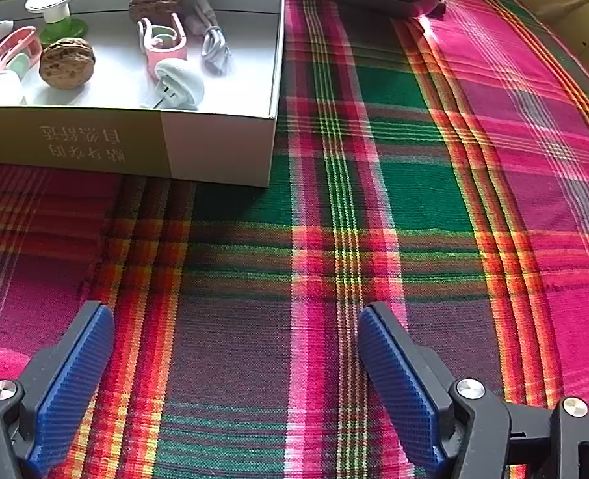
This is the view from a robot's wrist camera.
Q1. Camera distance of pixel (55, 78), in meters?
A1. About 0.161 meters.

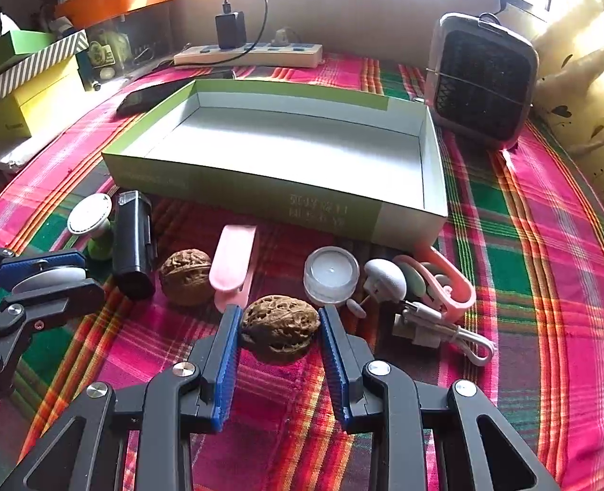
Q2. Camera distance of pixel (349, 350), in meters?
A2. About 0.090 meters.

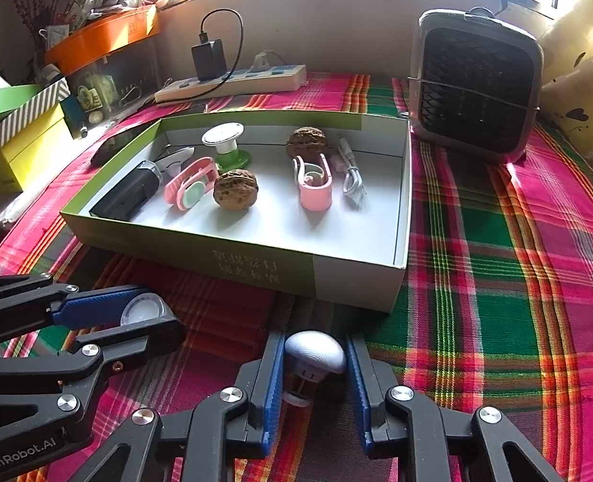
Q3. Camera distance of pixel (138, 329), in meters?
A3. About 0.108 meters.

